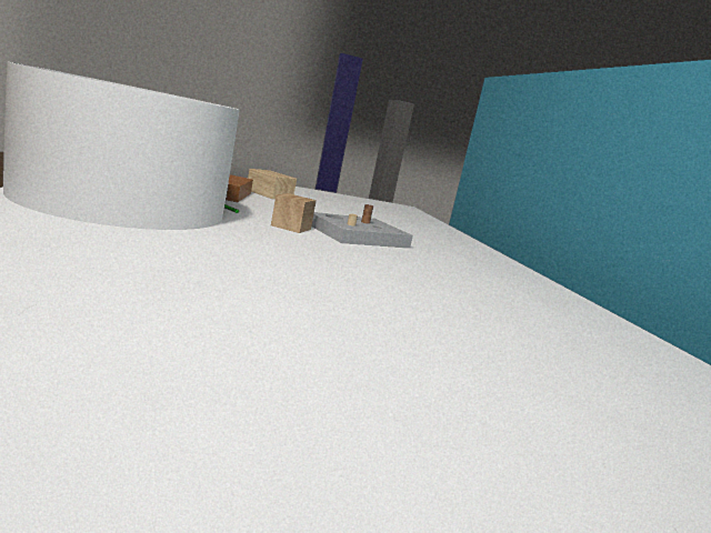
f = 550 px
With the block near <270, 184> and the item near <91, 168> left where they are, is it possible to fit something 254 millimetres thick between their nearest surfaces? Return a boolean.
False
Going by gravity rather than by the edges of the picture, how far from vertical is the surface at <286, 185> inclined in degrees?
0 deg.
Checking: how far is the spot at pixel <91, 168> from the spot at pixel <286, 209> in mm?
213 millimetres.
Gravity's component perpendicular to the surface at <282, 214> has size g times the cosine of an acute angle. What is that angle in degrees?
90 deg.
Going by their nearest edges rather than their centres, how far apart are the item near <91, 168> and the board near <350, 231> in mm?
110 millimetres.
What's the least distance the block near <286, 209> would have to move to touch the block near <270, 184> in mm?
169 millimetres.
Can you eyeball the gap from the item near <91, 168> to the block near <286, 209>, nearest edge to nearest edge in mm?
54 millimetres.
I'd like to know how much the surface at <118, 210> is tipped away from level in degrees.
89 deg.
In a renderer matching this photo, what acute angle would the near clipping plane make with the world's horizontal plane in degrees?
76 deg.
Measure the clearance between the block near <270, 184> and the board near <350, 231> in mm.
159 millimetres.
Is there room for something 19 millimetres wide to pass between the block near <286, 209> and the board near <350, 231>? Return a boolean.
False
